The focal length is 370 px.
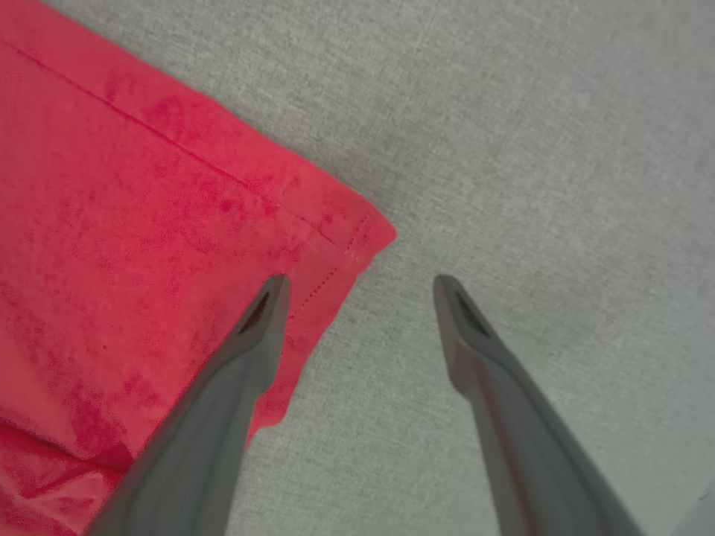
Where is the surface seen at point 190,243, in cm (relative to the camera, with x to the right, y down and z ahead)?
(-6.2, -0.9, 13.6)

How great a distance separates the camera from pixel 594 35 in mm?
142

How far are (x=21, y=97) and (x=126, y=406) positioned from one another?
11.9 cm

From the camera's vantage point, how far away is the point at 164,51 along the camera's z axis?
121mm

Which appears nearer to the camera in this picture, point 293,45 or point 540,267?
point 293,45

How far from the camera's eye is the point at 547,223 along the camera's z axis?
0.507 ft

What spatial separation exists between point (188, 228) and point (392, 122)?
0.086 m

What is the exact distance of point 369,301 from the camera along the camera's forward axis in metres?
0.151

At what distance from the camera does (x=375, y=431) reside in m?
0.168

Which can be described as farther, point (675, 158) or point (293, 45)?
point (675, 158)

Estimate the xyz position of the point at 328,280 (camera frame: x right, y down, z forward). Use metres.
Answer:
(-0.012, 0.005, 0.145)

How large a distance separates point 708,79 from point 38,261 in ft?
0.939

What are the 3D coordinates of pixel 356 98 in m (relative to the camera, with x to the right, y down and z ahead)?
(-0.001, -0.063, 0.133)

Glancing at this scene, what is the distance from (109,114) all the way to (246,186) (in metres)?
0.051

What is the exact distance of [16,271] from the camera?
129 mm

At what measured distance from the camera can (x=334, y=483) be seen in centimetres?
17.4

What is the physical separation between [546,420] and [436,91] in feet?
0.389

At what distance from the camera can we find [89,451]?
147mm

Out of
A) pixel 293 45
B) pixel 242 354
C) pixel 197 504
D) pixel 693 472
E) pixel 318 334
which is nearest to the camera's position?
pixel 197 504

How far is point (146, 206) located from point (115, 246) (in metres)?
0.019

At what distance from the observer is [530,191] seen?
5.92 inches

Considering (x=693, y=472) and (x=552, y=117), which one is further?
(x=693, y=472)

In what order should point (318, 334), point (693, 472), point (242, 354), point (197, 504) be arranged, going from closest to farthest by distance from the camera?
point (197, 504) → point (242, 354) → point (318, 334) → point (693, 472)
